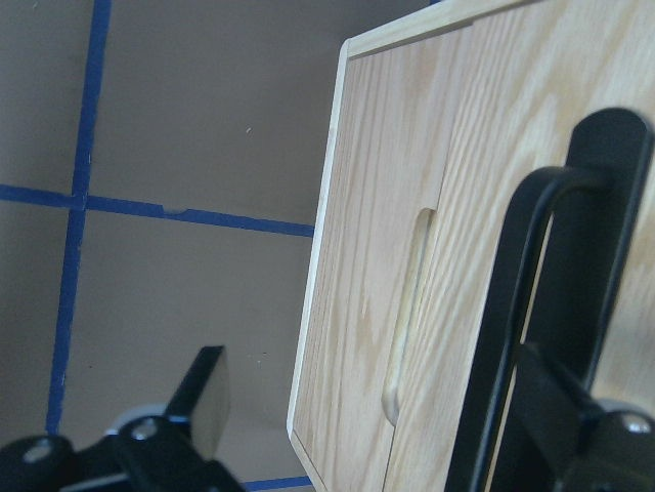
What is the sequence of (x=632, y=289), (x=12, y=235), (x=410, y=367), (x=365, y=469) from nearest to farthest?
1. (x=632, y=289)
2. (x=410, y=367)
3. (x=365, y=469)
4. (x=12, y=235)

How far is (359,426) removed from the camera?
0.298m

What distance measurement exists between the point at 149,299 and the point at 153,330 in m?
0.025

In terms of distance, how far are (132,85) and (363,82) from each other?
156 millimetres

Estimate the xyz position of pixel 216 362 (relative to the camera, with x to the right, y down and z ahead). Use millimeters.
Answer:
(-33, 32, 132)

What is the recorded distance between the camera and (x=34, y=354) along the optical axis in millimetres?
334

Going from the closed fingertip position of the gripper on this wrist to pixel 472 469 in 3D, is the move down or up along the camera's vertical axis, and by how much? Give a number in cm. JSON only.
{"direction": "down", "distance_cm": 3.8}

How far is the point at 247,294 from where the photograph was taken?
385 millimetres

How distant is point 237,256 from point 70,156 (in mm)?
134

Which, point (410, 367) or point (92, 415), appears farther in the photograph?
point (92, 415)

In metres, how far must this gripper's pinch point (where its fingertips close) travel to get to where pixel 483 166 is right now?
0.102

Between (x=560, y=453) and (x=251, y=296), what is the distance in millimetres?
298

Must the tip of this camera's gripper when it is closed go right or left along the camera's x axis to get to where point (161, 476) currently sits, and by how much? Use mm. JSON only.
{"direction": "left", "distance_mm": 42}

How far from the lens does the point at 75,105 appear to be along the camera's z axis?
0.311 metres

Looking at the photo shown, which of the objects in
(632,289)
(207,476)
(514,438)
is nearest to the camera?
(207,476)

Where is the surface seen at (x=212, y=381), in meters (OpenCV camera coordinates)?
(-0.032, 0.036, 0.126)

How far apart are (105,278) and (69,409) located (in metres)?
0.103

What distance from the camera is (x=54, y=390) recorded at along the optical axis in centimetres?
34.5

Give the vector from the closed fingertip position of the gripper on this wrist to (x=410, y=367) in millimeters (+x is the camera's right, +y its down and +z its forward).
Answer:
(27, 25, 89)

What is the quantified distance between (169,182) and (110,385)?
0.523 feet

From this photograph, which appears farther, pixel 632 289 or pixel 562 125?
pixel 562 125

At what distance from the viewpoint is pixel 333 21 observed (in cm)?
36.3

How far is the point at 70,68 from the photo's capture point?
305mm

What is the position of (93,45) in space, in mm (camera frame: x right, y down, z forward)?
(-156, -128, 307)

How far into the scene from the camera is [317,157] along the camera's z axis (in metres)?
0.383

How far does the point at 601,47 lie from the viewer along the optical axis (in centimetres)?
16.0

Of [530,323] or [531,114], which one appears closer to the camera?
[530,323]
